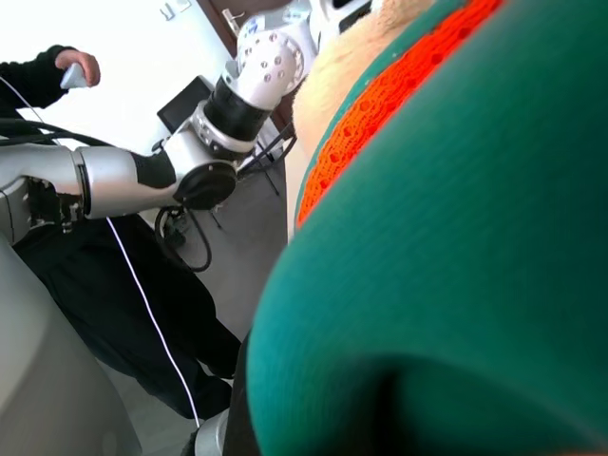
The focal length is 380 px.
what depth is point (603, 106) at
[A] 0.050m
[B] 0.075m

A

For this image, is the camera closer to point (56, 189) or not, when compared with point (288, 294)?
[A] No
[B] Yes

A

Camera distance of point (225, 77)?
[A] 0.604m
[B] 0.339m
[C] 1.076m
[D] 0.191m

B

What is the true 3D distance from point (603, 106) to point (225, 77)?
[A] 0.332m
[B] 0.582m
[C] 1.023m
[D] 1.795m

A

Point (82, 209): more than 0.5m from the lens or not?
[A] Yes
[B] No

B

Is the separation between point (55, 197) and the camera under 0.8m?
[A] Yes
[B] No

A

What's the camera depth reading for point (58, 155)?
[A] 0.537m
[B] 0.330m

B

